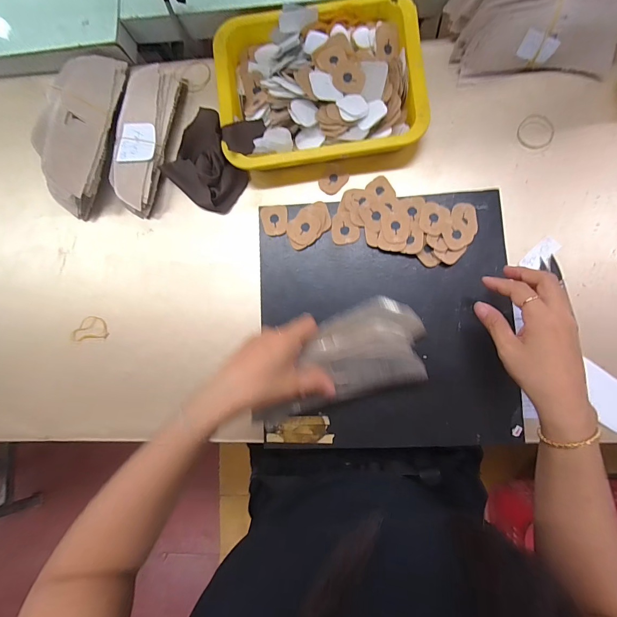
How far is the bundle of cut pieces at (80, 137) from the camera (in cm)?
44.3
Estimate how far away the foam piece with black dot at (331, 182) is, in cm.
44.2
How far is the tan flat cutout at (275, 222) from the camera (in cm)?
42.1
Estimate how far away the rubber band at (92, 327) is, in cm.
46.0
